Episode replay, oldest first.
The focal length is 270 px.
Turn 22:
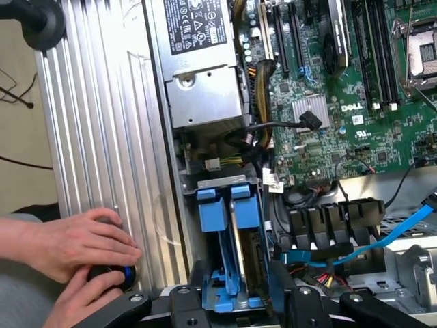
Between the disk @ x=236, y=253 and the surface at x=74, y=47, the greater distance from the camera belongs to the surface at x=74, y=47.
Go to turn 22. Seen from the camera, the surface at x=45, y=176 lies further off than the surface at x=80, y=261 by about thirty-nine inches.
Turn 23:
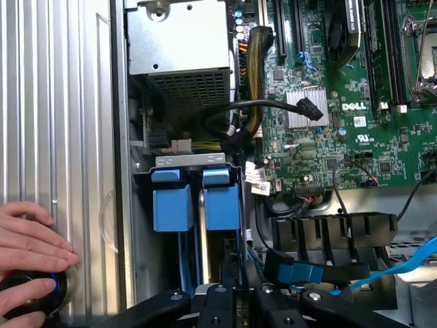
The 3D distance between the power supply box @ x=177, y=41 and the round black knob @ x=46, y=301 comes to twelve inches.
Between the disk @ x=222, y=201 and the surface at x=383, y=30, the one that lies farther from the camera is the surface at x=383, y=30.
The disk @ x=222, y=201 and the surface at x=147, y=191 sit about two inches from each other.
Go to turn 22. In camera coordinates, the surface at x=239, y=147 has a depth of fourteen inches.
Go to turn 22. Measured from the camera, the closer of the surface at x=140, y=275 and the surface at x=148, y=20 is the surface at x=148, y=20.
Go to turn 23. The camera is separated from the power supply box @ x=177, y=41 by seven inches.
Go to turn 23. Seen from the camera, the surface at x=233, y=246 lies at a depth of seven inches.
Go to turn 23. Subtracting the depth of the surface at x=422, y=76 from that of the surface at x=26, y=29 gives two inches.
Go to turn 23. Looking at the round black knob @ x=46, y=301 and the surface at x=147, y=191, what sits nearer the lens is the surface at x=147, y=191.
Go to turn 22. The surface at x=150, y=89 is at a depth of sixteen inches.
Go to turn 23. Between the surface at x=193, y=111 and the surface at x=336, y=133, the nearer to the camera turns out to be the surface at x=193, y=111.
